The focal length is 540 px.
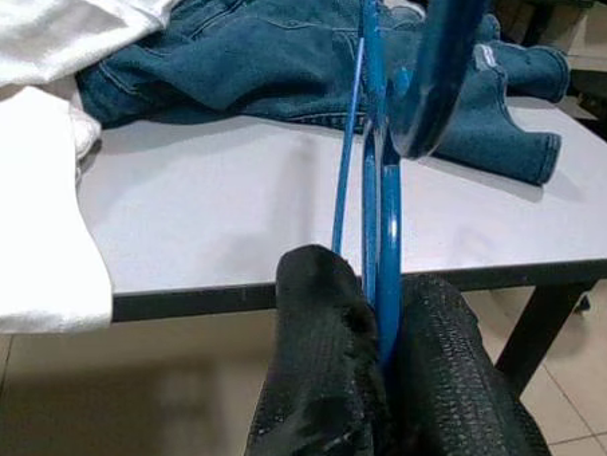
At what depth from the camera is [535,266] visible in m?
0.278

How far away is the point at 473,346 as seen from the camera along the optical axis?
0.068 metres

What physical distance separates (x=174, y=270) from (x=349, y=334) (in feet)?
0.573

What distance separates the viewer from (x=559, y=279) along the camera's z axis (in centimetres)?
28.8

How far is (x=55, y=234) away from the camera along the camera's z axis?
9.17 inches

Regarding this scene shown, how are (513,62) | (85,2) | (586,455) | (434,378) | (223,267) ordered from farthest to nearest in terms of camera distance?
(586,455)
(513,62)
(85,2)
(223,267)
(434,378)

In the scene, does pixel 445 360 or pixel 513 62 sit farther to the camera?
pixel 513 62

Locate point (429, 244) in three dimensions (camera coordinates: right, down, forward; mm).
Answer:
(64, 9, 275)

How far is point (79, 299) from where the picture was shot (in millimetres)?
206

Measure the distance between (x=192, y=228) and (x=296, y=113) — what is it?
0.447ft

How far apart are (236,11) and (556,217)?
0.262 meters

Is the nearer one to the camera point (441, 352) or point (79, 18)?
point (441, 352)

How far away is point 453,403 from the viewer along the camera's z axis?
0.060 meters

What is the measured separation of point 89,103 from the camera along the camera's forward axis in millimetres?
307

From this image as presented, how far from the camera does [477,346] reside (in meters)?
0.069

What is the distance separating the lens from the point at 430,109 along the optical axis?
5.9cm

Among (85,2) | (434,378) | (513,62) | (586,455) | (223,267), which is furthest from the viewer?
(586,455)

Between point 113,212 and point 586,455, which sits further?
point 586,455

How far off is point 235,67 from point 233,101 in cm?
2.1

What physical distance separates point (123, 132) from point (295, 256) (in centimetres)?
25.4

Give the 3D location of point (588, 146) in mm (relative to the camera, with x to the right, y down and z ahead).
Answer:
(220, -63, 409)

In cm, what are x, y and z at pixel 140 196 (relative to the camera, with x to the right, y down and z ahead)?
(-8.0, -1.5, 27.0)

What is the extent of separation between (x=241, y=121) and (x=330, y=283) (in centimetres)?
28.7
